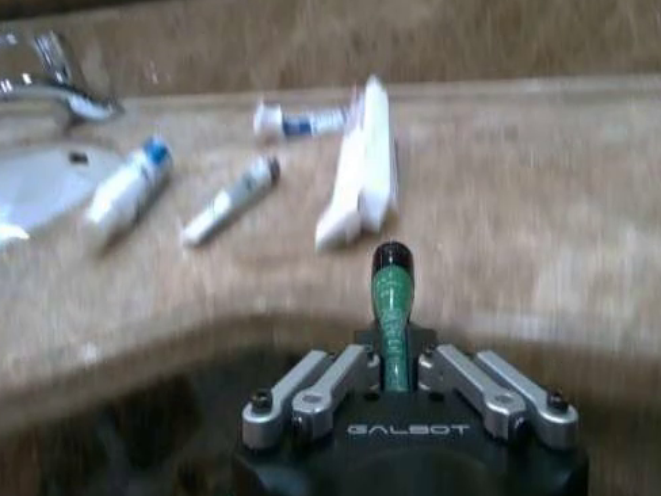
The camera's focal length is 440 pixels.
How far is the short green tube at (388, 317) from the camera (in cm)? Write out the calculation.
Physical size ≈ 1.8 cm
Edge pixels: (374, 317), (409, 317)
Size in the image = 409 - 374 = 35 px
Depth = focal length * physical size / size in the image = 440 * 1.8 / 35 = 22.6 cm
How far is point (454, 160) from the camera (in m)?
0.461
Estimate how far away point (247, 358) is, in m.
0.346
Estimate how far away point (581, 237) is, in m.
0.337
